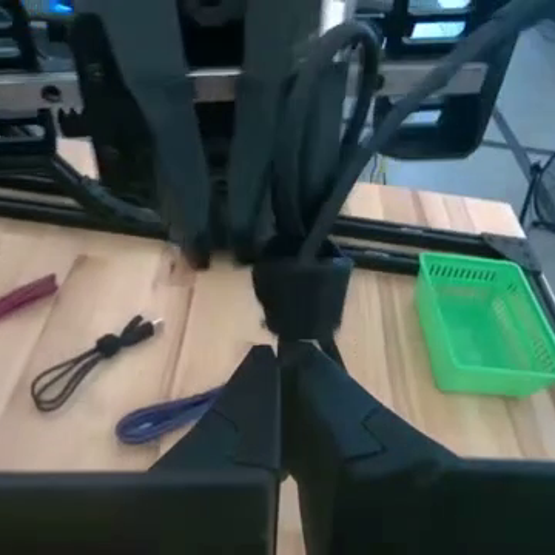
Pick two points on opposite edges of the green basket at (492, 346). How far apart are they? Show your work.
Real size ≈ 15.0 cm
Edge pixels: (474, 258), (508, 395)
Size in pixels = √((508 − 474)² + (395 − 258)²) = 141 px
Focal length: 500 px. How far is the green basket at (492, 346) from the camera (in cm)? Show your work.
Distance = focal length × real size ÷ size in pixels = 500 × 15.0 ÷ 141 = 53.2 cm
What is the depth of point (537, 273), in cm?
59.3
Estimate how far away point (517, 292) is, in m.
0.54
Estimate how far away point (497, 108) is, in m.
2.86
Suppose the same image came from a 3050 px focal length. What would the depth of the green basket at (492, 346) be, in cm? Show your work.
Distance = focal length × real size ÷ size in pixels = 3050 × 15.0 ÷ 141 = 324.5 cm
